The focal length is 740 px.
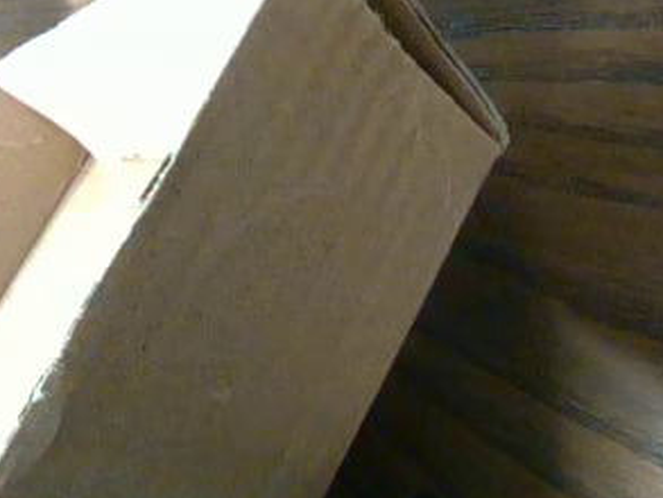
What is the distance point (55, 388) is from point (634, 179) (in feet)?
0.234

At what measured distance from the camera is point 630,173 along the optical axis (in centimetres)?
9.2

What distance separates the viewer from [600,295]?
0.099 m

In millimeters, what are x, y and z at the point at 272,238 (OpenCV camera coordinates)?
(-6, -1, 81)

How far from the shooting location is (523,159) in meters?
0.106

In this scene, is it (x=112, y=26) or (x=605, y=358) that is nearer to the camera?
(x=605, y=358)

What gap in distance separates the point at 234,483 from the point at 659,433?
5.7 cm

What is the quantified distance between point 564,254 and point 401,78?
3.7cm

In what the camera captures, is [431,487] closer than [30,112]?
Yes

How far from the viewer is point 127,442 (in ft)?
0.251

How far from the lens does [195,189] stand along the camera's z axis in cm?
7.5

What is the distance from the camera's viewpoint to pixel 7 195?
236mm

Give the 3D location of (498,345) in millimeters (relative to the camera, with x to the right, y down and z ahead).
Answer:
(28, 16, 119)

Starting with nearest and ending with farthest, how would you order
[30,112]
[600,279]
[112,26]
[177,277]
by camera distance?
[177,277]
[600,279]
[112,26]
[30,112]

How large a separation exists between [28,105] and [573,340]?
19.0cm

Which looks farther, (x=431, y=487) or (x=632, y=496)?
(x=431, y=487)

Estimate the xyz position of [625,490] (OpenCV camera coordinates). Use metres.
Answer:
(0.043, 0.035, 0.102)

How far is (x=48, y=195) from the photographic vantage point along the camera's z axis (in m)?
0.240

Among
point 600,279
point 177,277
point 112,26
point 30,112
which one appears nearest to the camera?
point 177,277

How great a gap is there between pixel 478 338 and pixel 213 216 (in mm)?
62

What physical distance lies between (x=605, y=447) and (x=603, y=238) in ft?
0.102

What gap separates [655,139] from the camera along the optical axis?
8.8 centimetres

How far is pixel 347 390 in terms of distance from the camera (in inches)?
3.66
